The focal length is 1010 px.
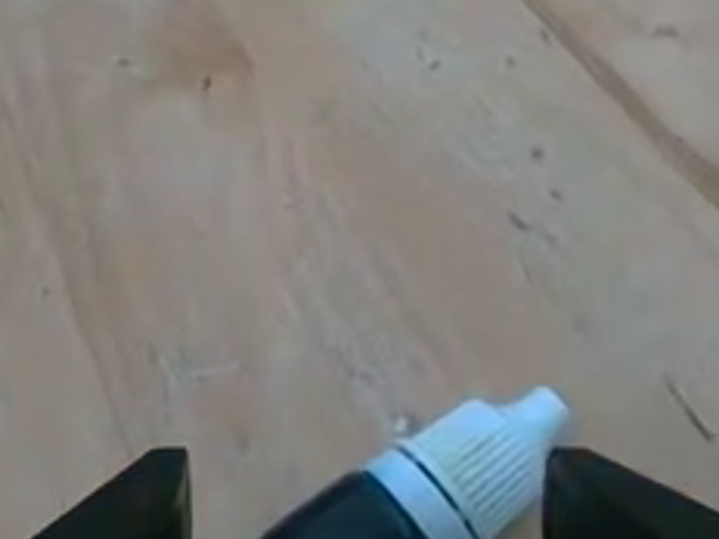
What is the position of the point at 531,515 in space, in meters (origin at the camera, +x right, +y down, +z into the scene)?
(0.021, 0.031, 0.128)

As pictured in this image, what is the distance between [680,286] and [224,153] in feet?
0.261

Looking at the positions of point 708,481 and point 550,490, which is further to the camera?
point 708,481

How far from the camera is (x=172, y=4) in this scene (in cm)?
20.5

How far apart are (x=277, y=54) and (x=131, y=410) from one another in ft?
0.250

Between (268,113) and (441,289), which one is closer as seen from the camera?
(441,289)

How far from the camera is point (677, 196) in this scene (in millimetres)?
156

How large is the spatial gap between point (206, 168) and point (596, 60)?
0.069 metres

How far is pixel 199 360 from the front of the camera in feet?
0.503

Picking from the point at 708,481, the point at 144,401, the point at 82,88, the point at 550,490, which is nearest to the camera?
the point at 550,490

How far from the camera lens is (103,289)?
0.165m

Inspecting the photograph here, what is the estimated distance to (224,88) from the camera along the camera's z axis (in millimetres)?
187

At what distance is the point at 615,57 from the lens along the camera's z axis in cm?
17.4

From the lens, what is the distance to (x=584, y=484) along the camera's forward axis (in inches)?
3.81

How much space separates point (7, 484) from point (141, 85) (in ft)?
0.272

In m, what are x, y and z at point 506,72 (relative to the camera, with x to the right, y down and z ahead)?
(0.025, -0.034, 0.177)

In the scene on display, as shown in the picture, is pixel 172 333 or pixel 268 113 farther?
pixel 268 113

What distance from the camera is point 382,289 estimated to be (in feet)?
0.509

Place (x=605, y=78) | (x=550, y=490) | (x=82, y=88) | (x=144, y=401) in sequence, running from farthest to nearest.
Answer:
1. (x=82, y=88)
2. (x=605, y=78)
3. (x=144, y=401)
4. (x=550, y=490)

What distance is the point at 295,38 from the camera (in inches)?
7.55

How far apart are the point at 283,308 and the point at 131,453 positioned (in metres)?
0.032

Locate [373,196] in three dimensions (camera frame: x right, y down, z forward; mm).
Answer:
(2, -12, 166)

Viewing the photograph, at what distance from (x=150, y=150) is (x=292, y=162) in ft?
0.091
